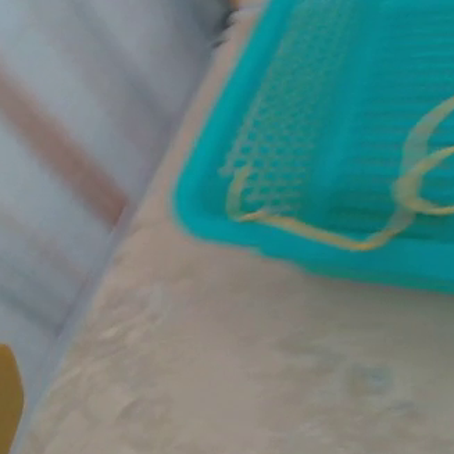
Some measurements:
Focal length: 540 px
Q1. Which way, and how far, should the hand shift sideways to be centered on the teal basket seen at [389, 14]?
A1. Just about 97 millimetres to the right.

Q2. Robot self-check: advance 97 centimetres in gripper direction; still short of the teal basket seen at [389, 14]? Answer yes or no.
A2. no

